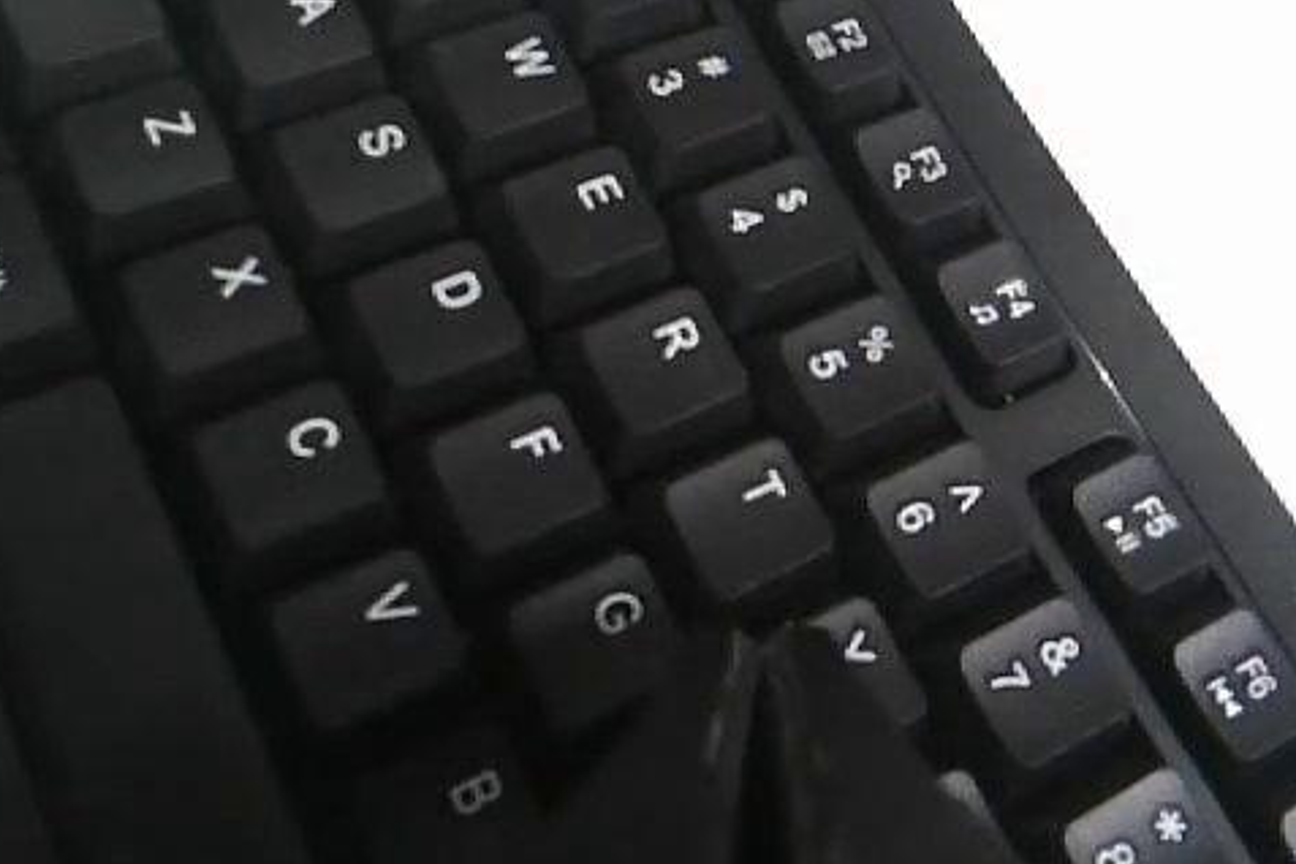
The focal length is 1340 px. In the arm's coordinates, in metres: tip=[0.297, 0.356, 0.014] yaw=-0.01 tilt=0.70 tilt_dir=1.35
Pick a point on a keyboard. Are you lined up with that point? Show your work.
Keyboard: at (460, 264)
Where the gripper would land if lowered straight down: (740, 799)
Gap right in the image ≈ -0.031 m
Gap up in the image ≈ 0.054 m
Image right, in the arm's axes = (cos(yaw), sin(yaw)) = (cos(-0.01), sin(-0.01)) = (1.000, -0.010)
Image up, in the arm's axes = (-sin(yaw), cos(yaw)) = (0.010, 1.000)
Move = gap right × image right + gap up × image up = -0.031 × (1.000, -0.010) + 0.054 × (0.010, 1.000) = (-0.030, 0.054) m
Target = tip + move = (0.297, 0.356) + (-0.030, 0.054) = (0.267, 0.410) m
Distance to move = √((-0.030)² + 0.054²) = 0.062 m
Lined up (within 0.02 m)? 0.062 ≥ 0.02, so no
